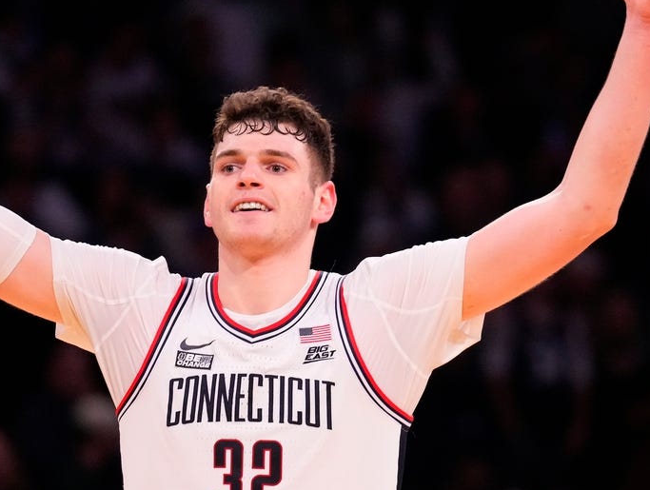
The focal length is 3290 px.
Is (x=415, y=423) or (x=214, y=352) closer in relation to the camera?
(x=214, y=352)

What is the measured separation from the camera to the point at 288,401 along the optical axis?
9.95 m

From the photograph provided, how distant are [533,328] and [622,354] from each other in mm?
701

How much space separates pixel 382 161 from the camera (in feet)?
83.6

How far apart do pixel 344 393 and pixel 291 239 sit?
727 mm

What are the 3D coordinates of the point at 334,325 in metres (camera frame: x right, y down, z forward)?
(0.03, 0.25, 10.33)

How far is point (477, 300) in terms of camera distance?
33.4 feet

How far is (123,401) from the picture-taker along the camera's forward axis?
34.2ft

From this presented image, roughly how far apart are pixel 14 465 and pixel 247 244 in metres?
9.96

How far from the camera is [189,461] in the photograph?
389 inches

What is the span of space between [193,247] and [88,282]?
13.2 metres

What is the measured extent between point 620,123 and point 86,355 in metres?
12.6

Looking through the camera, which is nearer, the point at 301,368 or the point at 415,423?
the point at 301,368

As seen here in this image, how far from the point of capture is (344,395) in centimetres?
999

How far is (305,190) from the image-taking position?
34.9 ft

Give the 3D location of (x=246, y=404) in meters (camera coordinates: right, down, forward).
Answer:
(-0.24, 0.48, 9.96)

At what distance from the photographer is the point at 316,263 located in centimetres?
2318

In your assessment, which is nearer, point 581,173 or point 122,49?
point 581,173

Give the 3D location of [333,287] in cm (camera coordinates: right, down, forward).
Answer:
(3, 14, 1065)

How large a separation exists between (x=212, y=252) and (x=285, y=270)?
13.0m

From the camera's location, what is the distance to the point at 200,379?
10.1 meters
